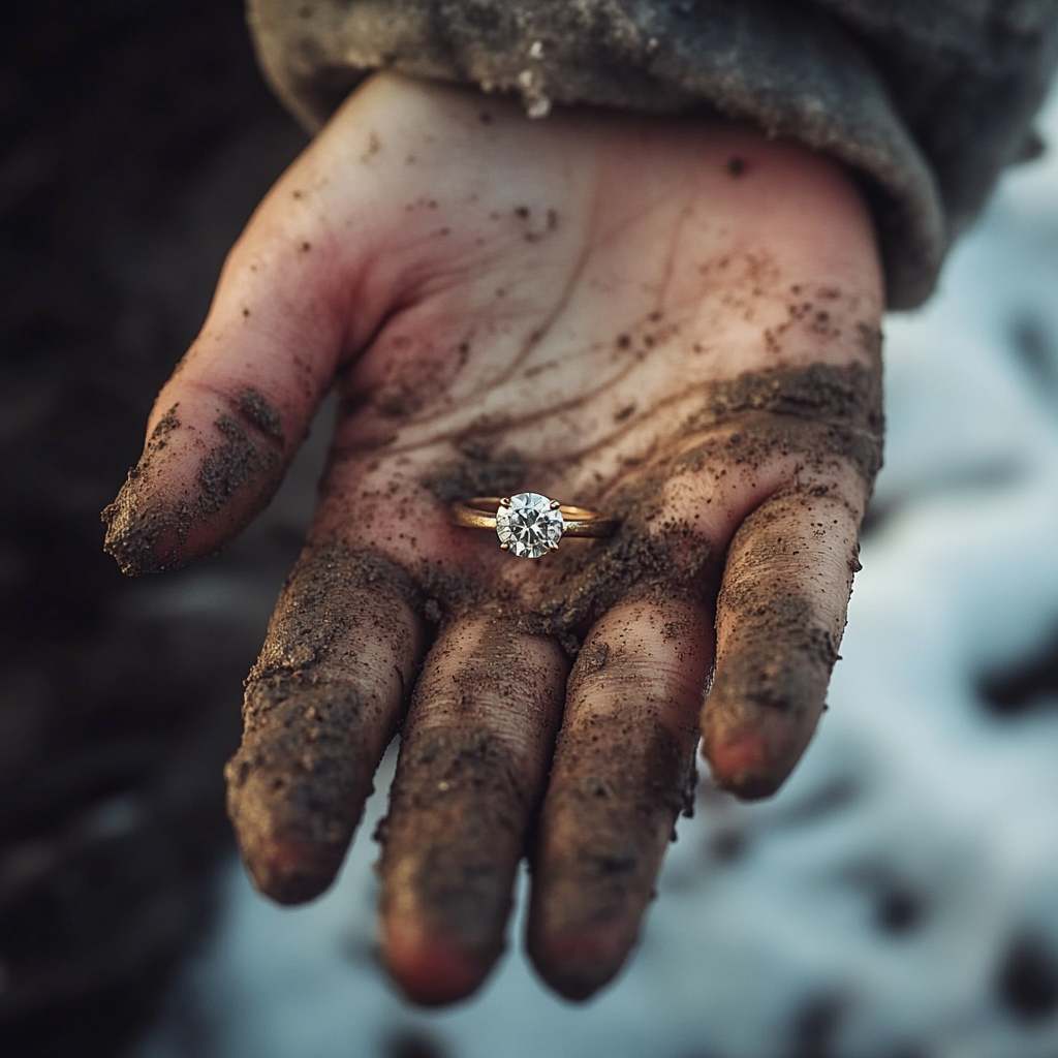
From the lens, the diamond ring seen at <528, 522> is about twenty-two centimetres away.
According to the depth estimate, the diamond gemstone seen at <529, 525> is twenty-two centimetres from the camera.
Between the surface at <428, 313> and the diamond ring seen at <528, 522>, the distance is five centimetres.
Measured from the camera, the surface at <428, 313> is twenty-four centimetres away.
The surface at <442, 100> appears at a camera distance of twenty-five centimetres.
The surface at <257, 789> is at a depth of eighteen centimetres.
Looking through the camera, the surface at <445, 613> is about twenty-two centimetres away.
